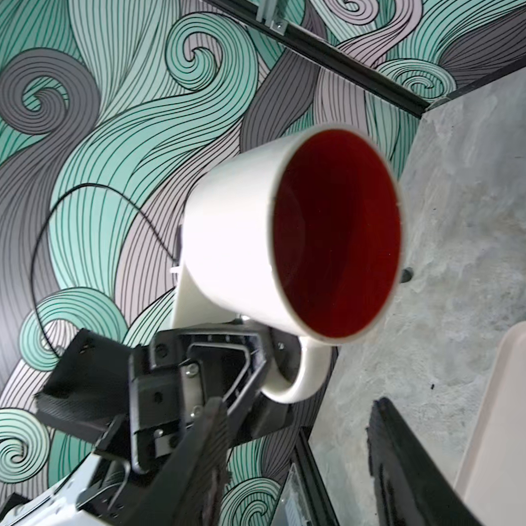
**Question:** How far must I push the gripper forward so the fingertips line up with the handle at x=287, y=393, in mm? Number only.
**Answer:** 47

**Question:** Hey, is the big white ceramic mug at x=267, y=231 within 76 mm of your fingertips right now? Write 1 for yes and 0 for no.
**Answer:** 1

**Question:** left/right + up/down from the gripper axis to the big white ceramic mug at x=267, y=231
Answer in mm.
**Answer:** 8 left, then 36 up

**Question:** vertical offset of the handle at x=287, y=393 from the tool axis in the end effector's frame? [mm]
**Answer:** 51 down

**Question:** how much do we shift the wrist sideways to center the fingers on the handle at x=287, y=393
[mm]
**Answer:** 2 left

